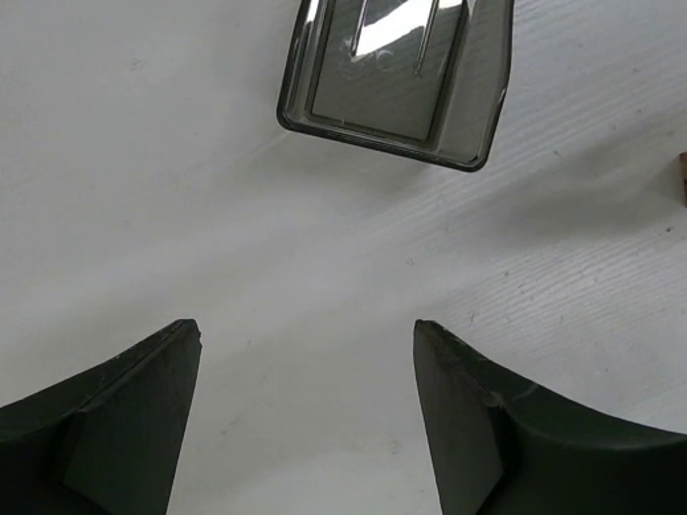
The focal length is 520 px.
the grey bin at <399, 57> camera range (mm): 248
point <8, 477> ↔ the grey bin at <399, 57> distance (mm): 233
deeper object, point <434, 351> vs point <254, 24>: point <254, 24>
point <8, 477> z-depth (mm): 59
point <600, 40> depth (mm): 252
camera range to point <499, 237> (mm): 268
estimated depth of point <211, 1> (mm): 238
